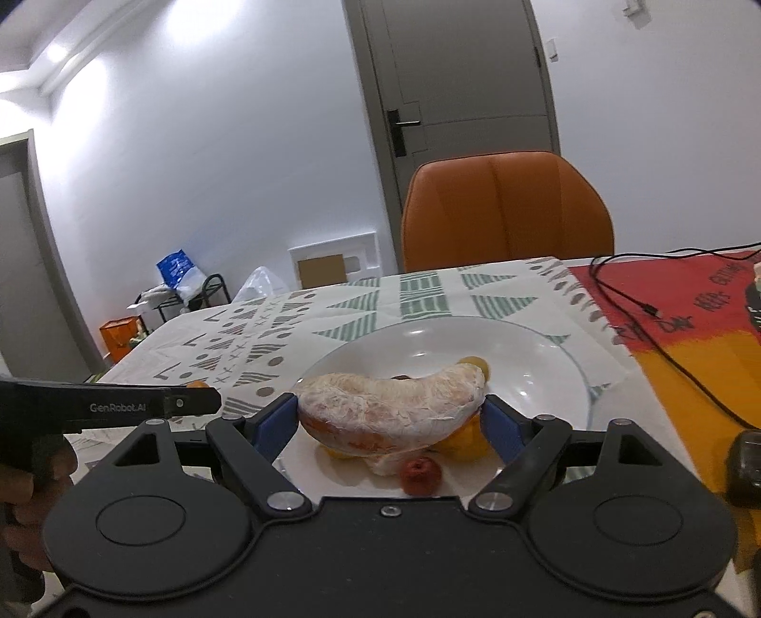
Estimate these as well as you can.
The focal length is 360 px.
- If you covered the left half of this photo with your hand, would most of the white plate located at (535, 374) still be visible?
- Yes
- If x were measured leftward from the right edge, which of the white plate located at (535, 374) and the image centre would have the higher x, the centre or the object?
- The centre
